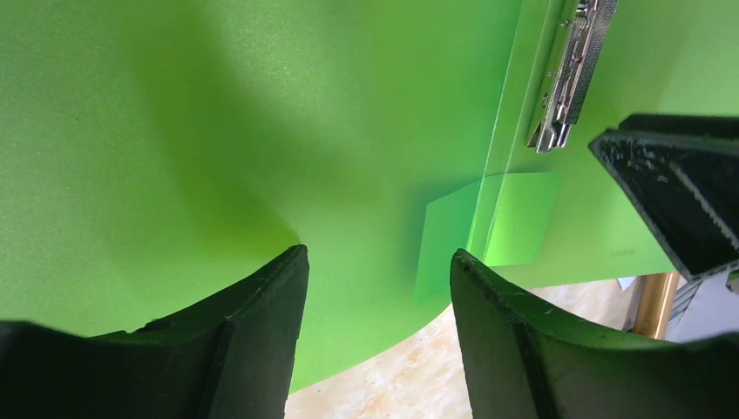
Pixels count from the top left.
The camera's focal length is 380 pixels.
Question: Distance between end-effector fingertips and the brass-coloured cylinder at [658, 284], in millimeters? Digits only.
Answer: 445

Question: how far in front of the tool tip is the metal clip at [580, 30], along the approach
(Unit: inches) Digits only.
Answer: 4.4

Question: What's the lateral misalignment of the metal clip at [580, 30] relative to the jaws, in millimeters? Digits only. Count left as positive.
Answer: -105

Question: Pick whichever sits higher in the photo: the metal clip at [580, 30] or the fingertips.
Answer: the metal clip at [580, 30]

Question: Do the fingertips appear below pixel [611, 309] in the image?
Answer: no

